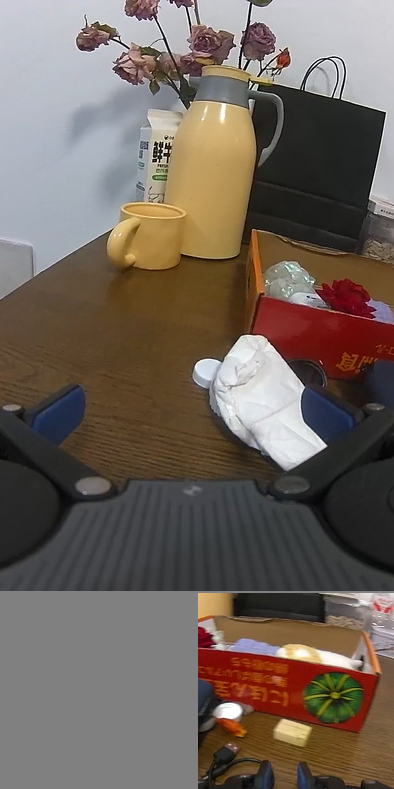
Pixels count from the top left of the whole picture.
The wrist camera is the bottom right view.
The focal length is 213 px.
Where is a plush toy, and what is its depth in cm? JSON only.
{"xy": [306, 654], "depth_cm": 25.3}
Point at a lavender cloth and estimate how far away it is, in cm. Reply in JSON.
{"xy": [256, 646], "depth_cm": 33.7}
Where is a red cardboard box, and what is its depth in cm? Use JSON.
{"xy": [260, 689], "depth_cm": 22.4}
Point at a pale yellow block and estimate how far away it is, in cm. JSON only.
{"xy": [292, 732], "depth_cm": 20.0}
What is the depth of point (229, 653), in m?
0.208
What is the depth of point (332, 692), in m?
0.202
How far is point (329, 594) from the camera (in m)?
0.435
